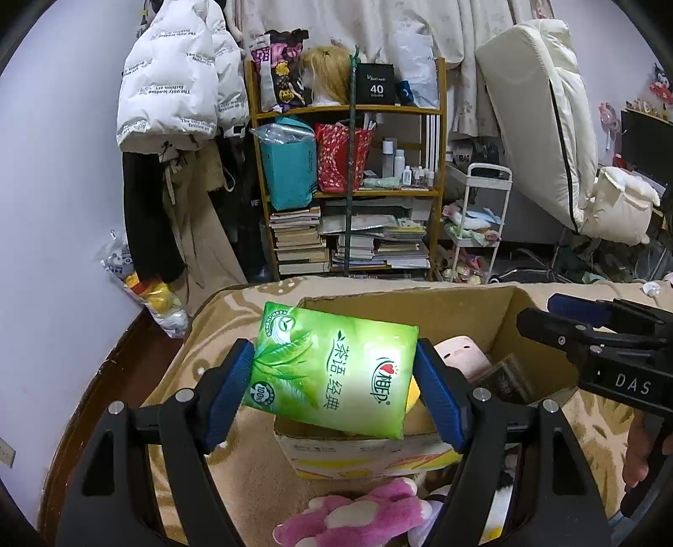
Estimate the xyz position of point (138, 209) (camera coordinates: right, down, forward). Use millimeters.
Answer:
(-623, -207, 638)

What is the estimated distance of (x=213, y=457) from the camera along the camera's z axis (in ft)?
0.684

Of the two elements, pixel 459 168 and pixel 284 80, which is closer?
pixel 284 80

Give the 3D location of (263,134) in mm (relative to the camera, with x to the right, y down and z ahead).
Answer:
(-230, -459, 744)

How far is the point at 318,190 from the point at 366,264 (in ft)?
1.190

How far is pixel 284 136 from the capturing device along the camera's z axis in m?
0.758

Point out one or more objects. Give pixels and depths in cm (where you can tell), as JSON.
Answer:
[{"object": "wooden shelf", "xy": [393, 193], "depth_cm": 92.1}, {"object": "pink furry toy", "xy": [362, 513]}, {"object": "white puffer jacket", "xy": [177, 80], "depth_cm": 41.1}, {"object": "green tissue pack", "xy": [332, 370], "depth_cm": 10.2}]

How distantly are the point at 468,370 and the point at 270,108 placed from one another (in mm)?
931

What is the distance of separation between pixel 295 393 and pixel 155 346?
1.139 metres

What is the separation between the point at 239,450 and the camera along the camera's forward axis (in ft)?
0.713

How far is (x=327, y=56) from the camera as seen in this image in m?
0.678

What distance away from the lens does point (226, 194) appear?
937 millimetres

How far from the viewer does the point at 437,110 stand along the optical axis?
0.736 m

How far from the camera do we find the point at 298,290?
1.508 ft

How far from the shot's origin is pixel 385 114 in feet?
3.274

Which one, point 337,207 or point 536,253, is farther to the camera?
point 536,253

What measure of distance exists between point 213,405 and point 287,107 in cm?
93.2

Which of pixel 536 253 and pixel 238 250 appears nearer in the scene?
pixel 238 250
